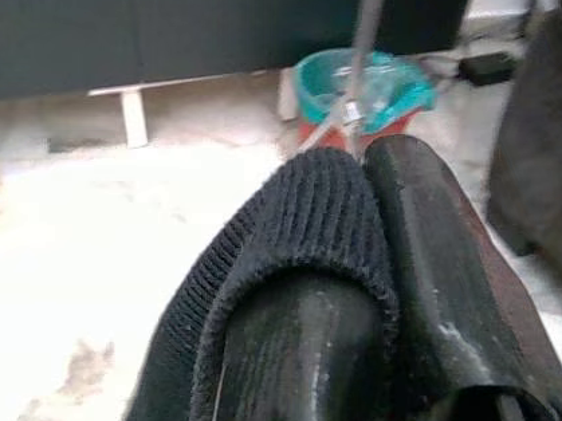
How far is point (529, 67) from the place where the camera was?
0.916 metres

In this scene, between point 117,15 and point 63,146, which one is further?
point 63,146

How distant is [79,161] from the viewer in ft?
3.950

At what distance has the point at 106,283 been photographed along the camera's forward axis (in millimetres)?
978

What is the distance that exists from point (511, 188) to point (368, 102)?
31.3 centimetres

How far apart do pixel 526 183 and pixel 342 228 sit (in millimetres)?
1007

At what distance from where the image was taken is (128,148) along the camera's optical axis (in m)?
1.246

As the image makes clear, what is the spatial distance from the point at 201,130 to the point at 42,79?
40.1 cm

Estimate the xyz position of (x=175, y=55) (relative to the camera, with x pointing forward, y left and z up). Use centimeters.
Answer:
(103.4, 20.0, 29.6)

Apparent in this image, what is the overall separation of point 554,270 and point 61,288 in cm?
92.4

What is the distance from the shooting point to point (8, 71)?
96.2 centimetres

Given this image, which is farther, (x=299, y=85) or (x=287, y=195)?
(x=299, y=85)

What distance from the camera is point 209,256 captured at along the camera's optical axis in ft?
0.303

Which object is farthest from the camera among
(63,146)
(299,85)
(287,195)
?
(63,146)

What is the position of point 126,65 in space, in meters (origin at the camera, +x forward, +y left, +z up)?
(1.018, 0.287, 0.273)

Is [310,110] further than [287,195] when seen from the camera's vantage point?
Yes

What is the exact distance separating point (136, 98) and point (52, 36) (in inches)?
9.45

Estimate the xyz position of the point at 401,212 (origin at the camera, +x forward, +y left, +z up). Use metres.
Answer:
(0.070, -0.015, 0.000)

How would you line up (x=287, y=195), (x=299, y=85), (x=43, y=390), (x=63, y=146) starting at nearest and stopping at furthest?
(x=287, y=195), (x=43, y=390), (x=299, y=85), (x=63, y=146)

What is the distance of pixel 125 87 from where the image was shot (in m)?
1.053

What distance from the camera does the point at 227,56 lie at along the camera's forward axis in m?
1.073

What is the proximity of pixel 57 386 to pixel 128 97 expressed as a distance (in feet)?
1.944

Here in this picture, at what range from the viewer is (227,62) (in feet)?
3.553
